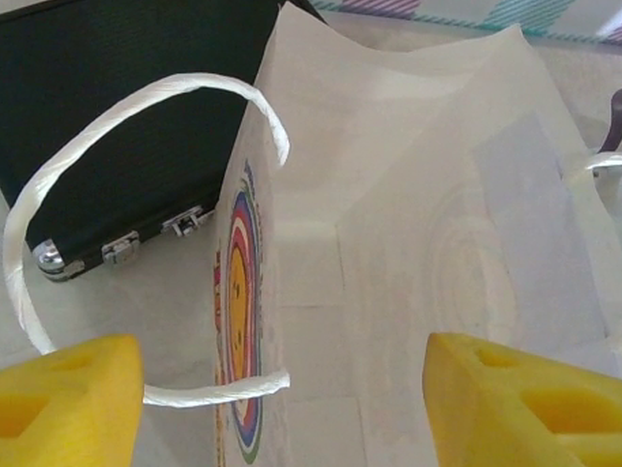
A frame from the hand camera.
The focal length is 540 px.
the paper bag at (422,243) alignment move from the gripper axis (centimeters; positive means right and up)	[8, -11]
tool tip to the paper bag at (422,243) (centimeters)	24
